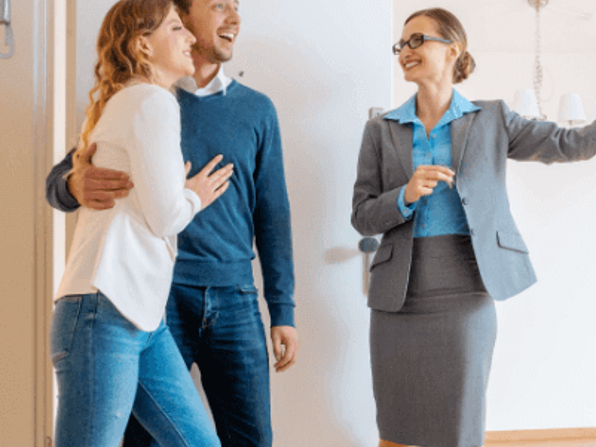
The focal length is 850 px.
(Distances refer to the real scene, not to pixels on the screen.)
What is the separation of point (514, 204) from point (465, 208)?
3.40 meters

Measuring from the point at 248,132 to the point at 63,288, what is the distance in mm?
596

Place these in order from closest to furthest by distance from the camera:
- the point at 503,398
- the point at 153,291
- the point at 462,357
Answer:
the point at 153,291, the point at 462,357, the point at 503,398

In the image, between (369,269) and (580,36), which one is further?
(580,36)

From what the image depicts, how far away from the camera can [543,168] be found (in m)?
5.28

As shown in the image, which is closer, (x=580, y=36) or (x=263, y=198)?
(x=263, y=198)

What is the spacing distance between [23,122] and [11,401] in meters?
0.65

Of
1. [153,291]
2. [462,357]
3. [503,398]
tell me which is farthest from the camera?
[503,398]

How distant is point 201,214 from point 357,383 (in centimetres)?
62

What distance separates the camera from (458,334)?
1971 millimetres

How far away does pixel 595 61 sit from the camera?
5.37 meters

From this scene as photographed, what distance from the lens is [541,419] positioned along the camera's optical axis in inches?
199

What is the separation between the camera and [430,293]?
2.01 m

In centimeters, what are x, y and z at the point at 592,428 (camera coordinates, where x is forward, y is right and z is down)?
(506, 183, 127)

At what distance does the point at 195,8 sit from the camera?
6.38 ft

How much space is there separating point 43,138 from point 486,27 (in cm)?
349

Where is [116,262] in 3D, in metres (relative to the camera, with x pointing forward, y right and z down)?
(1.57, -0.33, 0.07)

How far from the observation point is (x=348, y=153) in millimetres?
2226

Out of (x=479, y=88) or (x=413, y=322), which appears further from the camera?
(x=479, y=88)

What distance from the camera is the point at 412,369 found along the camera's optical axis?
2.00m

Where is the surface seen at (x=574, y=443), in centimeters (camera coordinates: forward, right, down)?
(485, 165, 131)

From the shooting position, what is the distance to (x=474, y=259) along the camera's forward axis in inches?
78.7

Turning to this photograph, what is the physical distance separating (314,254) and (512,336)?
325cm
